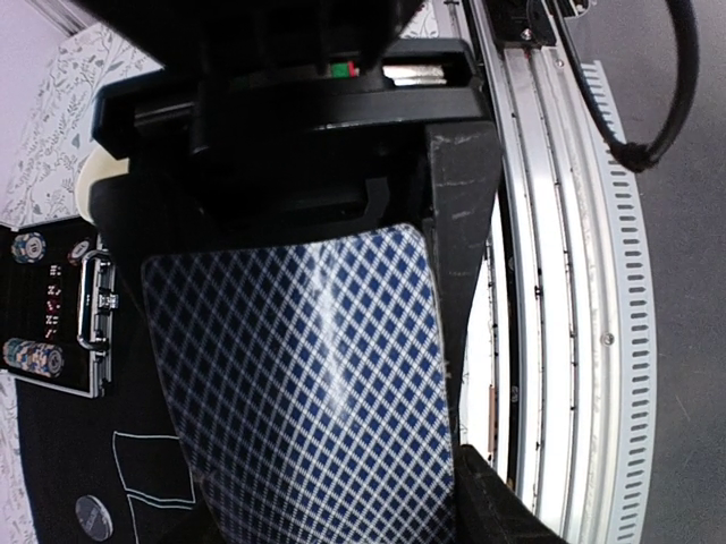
Q1. Please determine whether the spot at pixel x=497, y=230 is closer to the camera than the spot at pixel x=404, y=294.
A1. No.

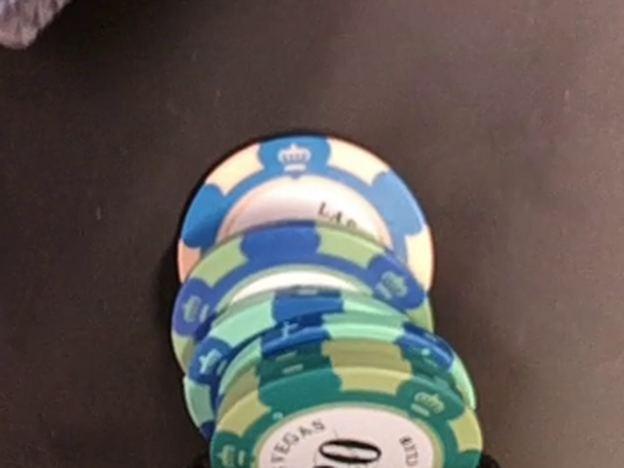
Q2. Please determine whether the spot at pixel x=319, y=347 is closer to the camera than the spot at pixel x=271, y=94.
A2. Yes.

